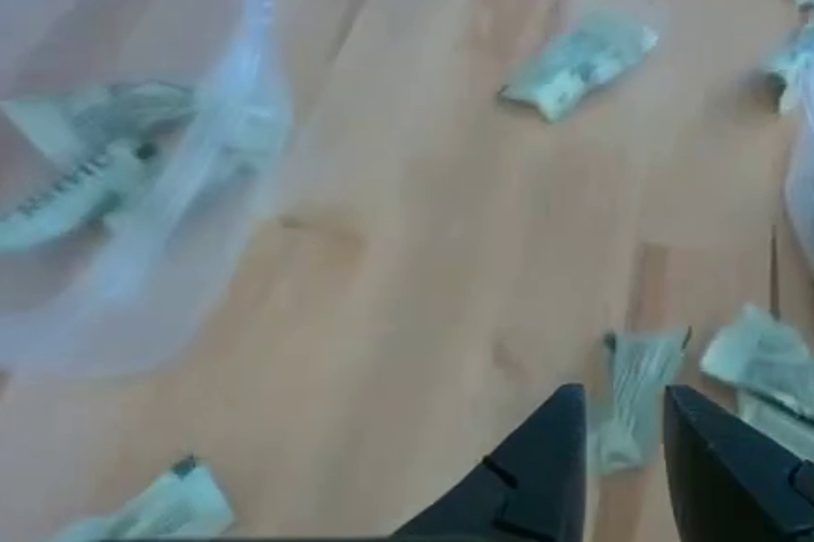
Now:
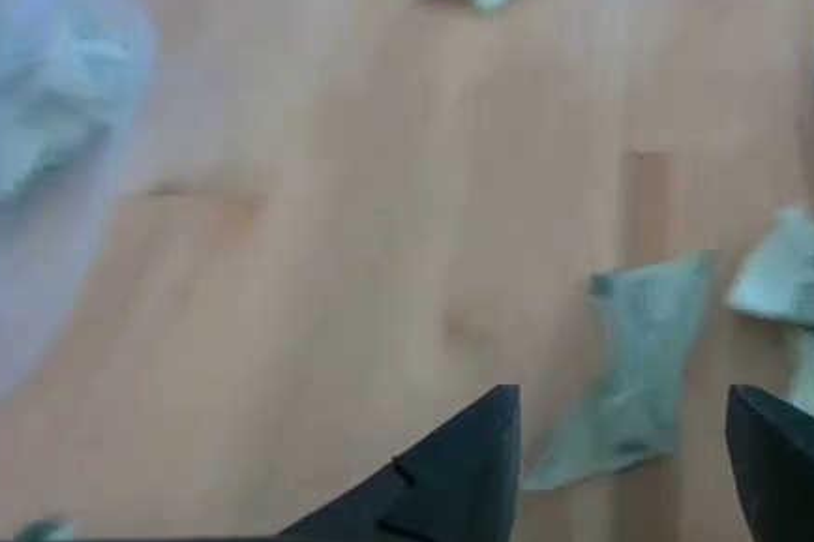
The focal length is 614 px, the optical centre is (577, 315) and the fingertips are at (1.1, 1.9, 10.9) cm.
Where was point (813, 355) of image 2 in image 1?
[751, 411]
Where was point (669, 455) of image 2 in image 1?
[642, 468]
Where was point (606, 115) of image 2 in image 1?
[627, 213]
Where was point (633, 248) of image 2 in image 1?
[636, 317]
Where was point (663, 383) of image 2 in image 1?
[644, 416]
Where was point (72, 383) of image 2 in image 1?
[211, 361]
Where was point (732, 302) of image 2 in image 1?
[701, 367]
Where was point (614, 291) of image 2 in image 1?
[618, 347]
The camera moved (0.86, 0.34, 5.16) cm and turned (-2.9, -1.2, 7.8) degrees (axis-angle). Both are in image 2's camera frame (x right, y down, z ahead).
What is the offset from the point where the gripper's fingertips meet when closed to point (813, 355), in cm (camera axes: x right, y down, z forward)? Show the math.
Same point in image 1: (751, 411)
Lens distortion: small
With the camera's turn undone = (751, 411) rotated by (2.9, 1.2, -7.8) degrees = (773, 355)
Parallax in x = 773 - 813 = -40 px
Pixels from centre = 773 - 577 = 196 px
Depth = (focal length · move right - pixels from centre · move ahead) / parallax = (614 · 0.86 - 196 · 5.16) / (-40) = (528.04 - 1011.36) / (-40) = -483.32 / (-40) = 12.1 cm
Right of the camera = (x - centre x) · depth / focal length = (813 - 577) · 12.1 / 614 = 4.7 cm
Down from the camera = (y - centre y) · depth / focal length = (355 - 315) · 12.1 / 614 = 0.8 cm
From the fingertips = (right, down, depth) - fingertips = (4.7, 0.8, 12.1) - (1.1, 1.9, 10.9) = (3.6, -1.1, 1.2) cm
If I closed now, would that point be between the fingertips? maybe
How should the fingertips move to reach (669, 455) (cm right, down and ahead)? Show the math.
Same point in image 1: (642, 468)
Lens distortion: small
With the camera's turn undone = (642, 468) rotated by (2.9, 1.2, -7.8) degrees = (672, 425)
Parallax in y = 425 - 455 = -30 px
Pixels from centre = 425 - 315 = 110 px
Depth = (focal length · move down - pixels from centre · move ahead) / parallax = (614 · 0.34 - 110 · 5.16) / (-30) = (208.76 - 567.6) / (-30) = -358.84 / (-30) = 12.0 cm
Right of the camera = (x - centre x) · depth / focal length = (669 - 577) · 12.0 / 614 = 1.8 cm
Down from the camera = (y - centre y) · depth / focal length = (455 - 315) · 12.0 / 614 = 2.7 cm
From the fingertips = (right, down, depth) - fingertips = (1.8, 2.7, 12.0) - (1.1, 1.9, 10.9) = (0.7, 0.8, 1.1) cm
If I closed now, would that point be between the fingertips? maybe
